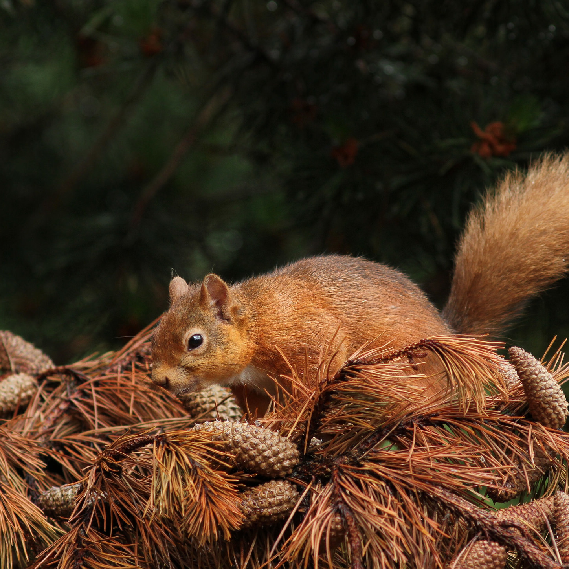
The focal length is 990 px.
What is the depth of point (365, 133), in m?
0.697
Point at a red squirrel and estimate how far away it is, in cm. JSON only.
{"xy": [482, 271], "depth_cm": 59.9}
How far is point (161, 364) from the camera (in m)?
0.556
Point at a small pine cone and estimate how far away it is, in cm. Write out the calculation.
Pixel: (255, 447)
Opposite edges: (195, 425), (294, 465)
Size in pixels = sqrt((294 - 195)^2 + (465 - 425)^2) = 107 px
Actual size: about 4.5 cm
Depth = focal length * actual size / size in pixels = 990 * 4.5 / 107 = 41.6 cm
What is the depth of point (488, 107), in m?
0.651
